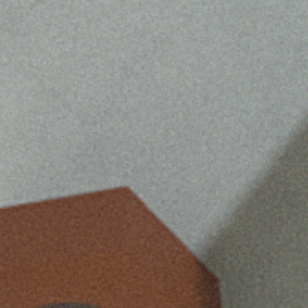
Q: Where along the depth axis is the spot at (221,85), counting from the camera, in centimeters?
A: The spot at (221,85) sits 12.7 cm from the camera.
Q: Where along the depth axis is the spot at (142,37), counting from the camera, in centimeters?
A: The spot at (142,37) sits 12.4 cm from the camera.
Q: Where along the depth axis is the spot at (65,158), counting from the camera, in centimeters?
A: The spot at (65,158) sits 13.1 cm from the camera.
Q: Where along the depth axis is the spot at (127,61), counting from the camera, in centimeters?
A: The spot at (127,61) sits 12.5 cm from the camera.
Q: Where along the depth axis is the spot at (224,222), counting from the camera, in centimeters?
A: The spot at (224,222) sits 13.5 cm from the camera.
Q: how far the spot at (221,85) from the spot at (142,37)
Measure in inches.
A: As the crow flies, the spot at (221,85) to the spot at (142,37) is 0.5 in.
